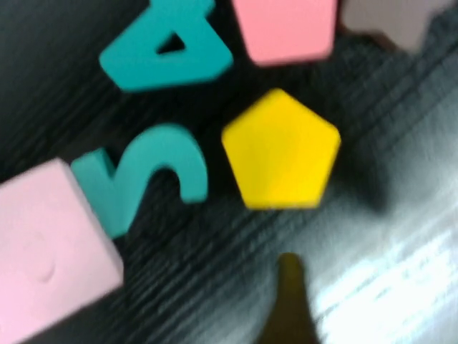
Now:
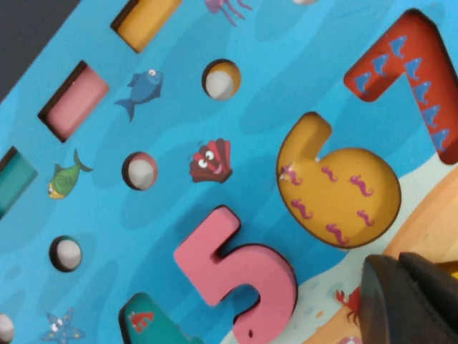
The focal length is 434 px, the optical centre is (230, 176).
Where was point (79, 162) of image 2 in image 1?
out of view
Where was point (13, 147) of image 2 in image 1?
out of view
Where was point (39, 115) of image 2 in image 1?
out of view
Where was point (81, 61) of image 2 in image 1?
out of view
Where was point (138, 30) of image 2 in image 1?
out of view
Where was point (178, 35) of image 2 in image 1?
out of view
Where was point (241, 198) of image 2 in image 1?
out of view
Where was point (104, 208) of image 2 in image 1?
out of view
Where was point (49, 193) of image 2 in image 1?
out of view
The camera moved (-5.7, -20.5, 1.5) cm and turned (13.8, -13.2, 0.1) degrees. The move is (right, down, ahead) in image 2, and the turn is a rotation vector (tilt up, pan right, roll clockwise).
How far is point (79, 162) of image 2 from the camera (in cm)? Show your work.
Same point in image 1: out of view, so can't triangulate
Estimated depth ~ 14.6 cm
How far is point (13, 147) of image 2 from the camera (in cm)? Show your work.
Same point in image 1: out of view, so can't triangulate
Estimated depth ~ 15.3 cm
